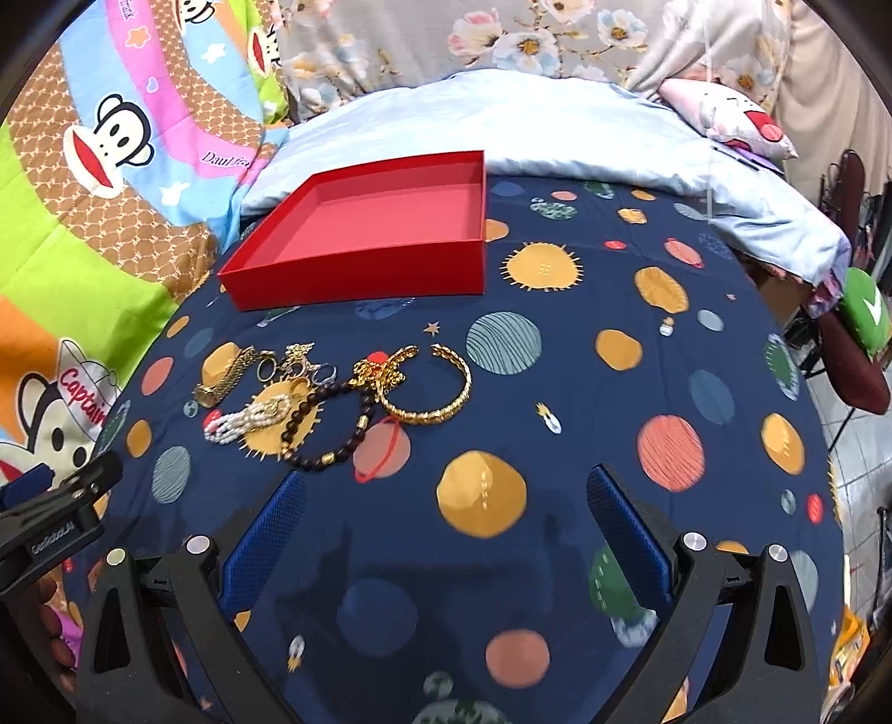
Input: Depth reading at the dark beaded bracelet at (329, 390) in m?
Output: approx. 0.223m
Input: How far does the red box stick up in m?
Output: approx. 0.050m
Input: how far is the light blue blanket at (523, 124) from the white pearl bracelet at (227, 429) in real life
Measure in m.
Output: approx. 0.648m
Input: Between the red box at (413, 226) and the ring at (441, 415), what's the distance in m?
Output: approx. 0.235m
